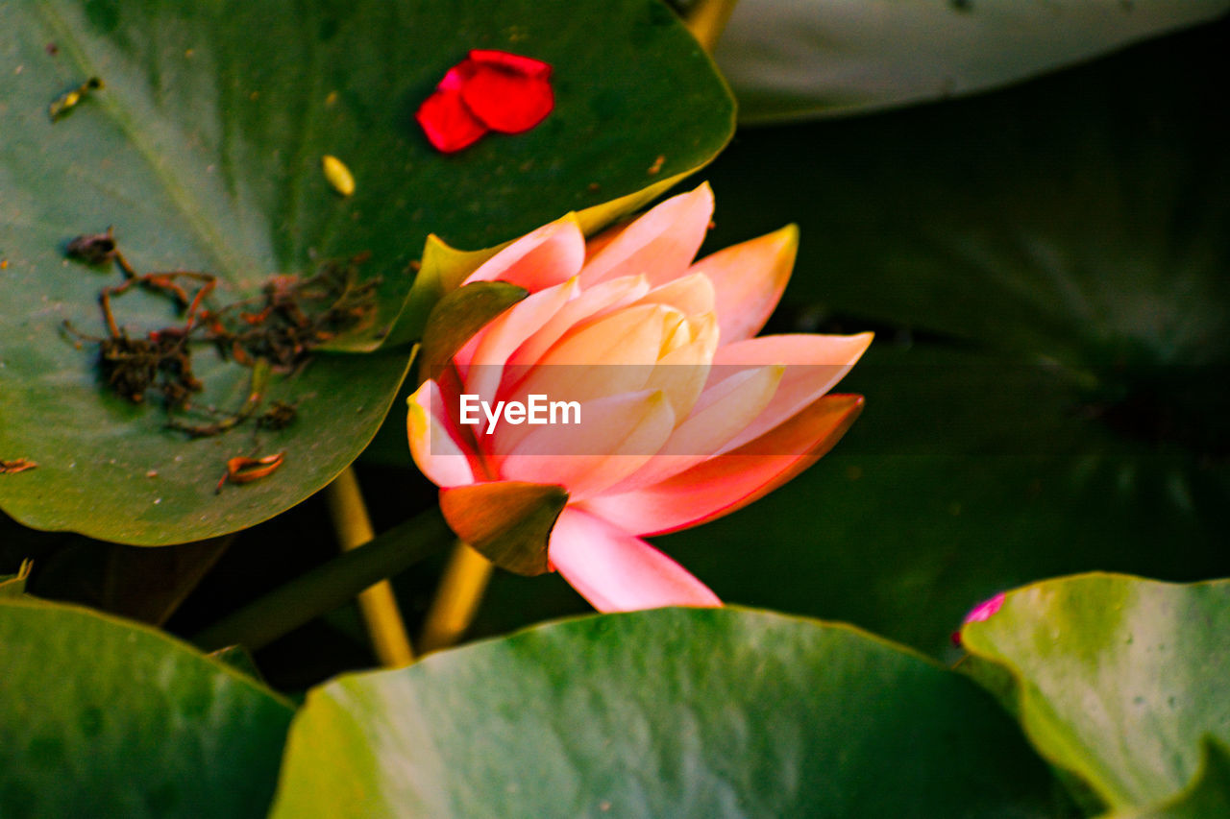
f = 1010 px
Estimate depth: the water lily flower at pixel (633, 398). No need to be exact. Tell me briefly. About 208 mm from the camera.
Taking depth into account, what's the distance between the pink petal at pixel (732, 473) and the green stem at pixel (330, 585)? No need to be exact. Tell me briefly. Approximately 98 mm.
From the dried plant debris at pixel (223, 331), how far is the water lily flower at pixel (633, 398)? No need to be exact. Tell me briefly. Approximately 119 mm.
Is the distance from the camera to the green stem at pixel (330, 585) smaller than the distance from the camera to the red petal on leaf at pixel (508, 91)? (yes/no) Yes
